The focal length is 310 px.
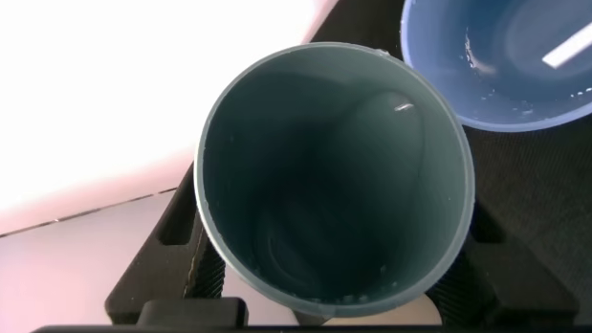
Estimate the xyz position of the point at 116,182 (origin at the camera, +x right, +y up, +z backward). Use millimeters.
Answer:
(-230, -20, -388)

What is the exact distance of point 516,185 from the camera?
7.80 inches

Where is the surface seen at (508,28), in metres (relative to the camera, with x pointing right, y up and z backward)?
(0.118, 0.077, -0.172)

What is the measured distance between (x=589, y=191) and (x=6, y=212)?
52.0cm

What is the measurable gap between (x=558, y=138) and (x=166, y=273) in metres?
0.214

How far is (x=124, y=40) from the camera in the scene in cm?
24.4

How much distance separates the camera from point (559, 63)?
0.159m

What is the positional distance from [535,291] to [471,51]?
0.148 metres

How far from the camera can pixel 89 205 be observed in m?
0.403

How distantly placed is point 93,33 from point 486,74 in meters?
0.272

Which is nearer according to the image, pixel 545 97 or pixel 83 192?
pixel 545 97

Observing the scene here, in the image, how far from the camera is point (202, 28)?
0.862ft

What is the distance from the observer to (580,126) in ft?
0.559

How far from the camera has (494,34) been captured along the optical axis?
0.570 ft

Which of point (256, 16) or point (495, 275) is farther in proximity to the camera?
point (256, 16)

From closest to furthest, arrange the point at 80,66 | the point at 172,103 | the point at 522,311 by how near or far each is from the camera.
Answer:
the point at 522,311, the point at 80,66, the point at 172,103

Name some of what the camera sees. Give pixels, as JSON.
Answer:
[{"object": "teal-green cup", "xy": [334, 180]}]

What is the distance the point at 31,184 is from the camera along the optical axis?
32.7 centimetres
